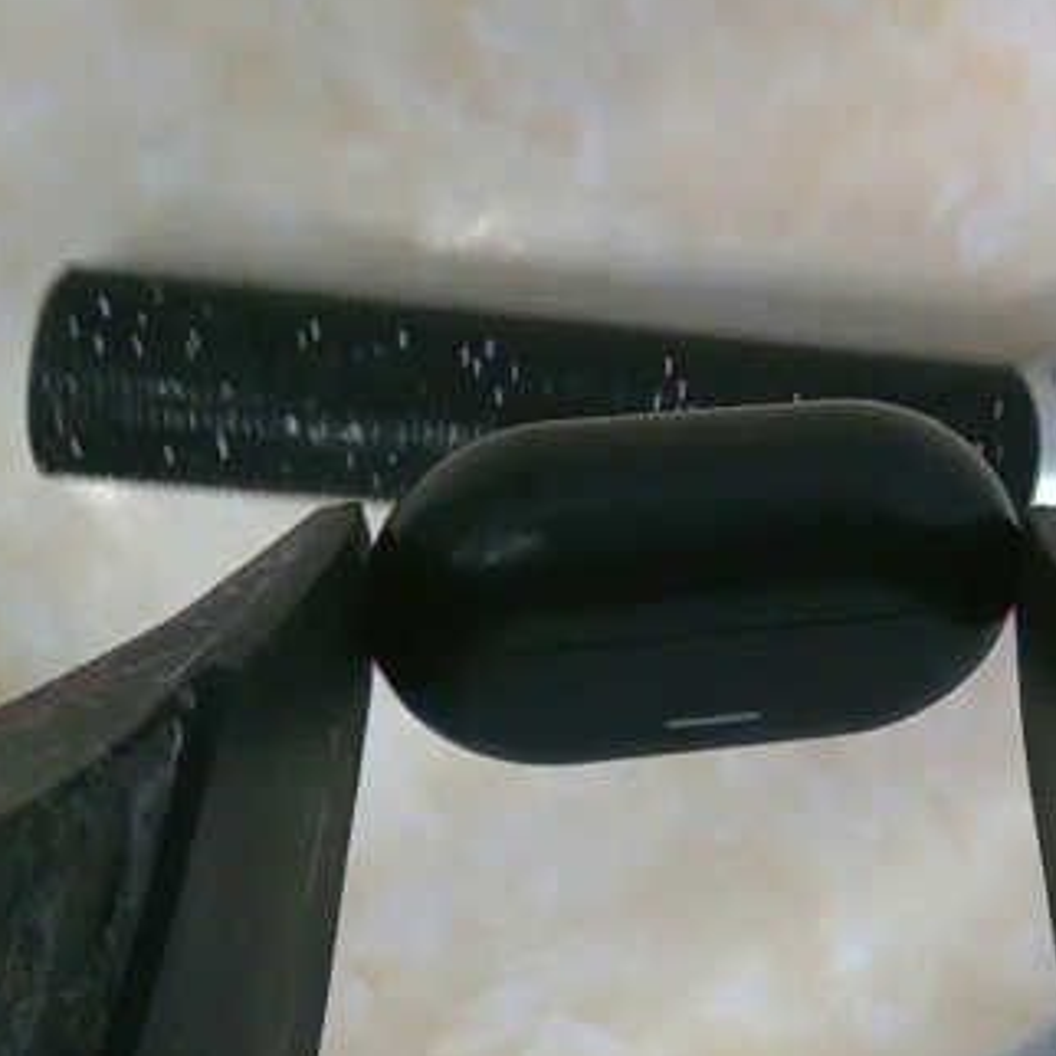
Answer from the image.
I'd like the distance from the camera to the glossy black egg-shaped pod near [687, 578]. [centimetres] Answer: 12.9
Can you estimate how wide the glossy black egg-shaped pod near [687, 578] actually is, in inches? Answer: 1.3
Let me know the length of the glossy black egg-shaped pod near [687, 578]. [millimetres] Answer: 61
